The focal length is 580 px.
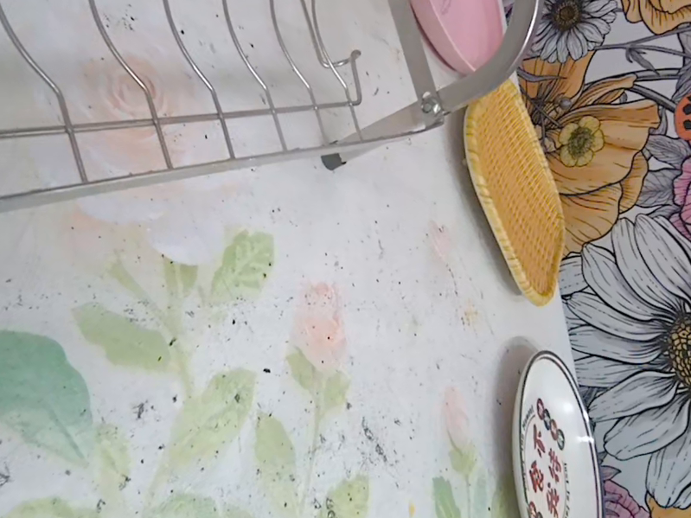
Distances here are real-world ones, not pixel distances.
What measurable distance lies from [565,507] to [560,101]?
19.18 inches

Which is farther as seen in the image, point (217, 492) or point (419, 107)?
point (419, 107)

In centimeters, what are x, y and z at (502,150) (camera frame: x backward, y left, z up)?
(-61.2, -16.2, 10.8)

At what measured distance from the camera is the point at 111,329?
230 mm

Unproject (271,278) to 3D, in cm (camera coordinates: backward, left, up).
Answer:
(-30.8, 4.0, -0.9)

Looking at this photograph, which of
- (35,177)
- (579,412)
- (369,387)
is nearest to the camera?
(35,177)

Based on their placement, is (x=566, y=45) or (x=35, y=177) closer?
(x=35, y=177)

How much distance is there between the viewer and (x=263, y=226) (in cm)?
31.1

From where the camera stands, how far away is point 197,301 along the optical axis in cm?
26.7

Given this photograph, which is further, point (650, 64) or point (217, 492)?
point (650, 64)

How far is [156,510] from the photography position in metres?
0.231

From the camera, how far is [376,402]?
36.2 centimetres

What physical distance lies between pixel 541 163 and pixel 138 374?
21.16 inches

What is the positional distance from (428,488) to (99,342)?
24.8 centimetres

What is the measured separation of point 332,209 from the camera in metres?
0.365

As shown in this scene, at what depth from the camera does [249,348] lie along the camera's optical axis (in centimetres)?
28.7

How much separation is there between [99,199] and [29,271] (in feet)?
0.133

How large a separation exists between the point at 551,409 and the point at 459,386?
0.169m

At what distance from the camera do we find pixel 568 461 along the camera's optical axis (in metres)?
0.586

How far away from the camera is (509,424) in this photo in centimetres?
51.3

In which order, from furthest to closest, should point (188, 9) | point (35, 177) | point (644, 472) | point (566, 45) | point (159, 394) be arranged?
1. point (566, 45)
2. point (644, 472)
3. point (188, 9)
4. point (159, 394)
5. point (35, 177)

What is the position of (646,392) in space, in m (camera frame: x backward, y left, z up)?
(-0.716, -0.361, -0.149)

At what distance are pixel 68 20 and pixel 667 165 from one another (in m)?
0.693
